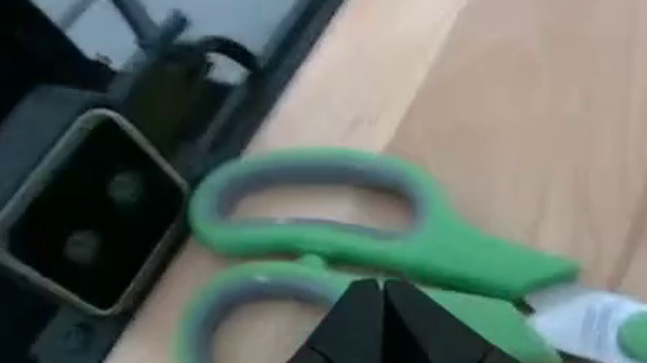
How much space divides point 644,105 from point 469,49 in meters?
0.054

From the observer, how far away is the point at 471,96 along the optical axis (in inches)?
6.51

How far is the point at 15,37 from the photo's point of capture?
522mm

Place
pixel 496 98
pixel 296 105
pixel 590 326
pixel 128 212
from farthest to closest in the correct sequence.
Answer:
pixel 296 105, pixel 496 98, pixel 128 212, pixel 590 326

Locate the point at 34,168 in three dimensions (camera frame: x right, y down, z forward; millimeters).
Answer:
(-64, -3, 120)

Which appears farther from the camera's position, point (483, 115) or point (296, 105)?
point (296, 105)

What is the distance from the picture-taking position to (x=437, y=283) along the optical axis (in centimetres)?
13.4

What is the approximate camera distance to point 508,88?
0.163m

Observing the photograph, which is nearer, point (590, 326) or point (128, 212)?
point (590, 326)

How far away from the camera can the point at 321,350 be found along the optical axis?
72mm

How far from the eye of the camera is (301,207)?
159 millimetres

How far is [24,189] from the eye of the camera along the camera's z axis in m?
0.118

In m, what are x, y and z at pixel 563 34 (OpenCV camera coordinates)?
(0.074, -0.045, 0.169)

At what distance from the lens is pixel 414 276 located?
13.6 cm

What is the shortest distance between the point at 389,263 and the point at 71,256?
0.078 metres

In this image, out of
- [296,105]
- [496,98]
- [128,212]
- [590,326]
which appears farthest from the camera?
[296,105]

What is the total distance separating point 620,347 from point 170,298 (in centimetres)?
11.4

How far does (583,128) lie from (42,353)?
16.4 cm

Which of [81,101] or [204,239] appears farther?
[204,239]

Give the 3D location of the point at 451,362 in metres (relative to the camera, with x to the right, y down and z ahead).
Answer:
(0.016, 0.023, 0.069)

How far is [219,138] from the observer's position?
0.587ft

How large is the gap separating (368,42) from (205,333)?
0.362 feet

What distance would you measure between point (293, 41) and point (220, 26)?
1511 millimetres
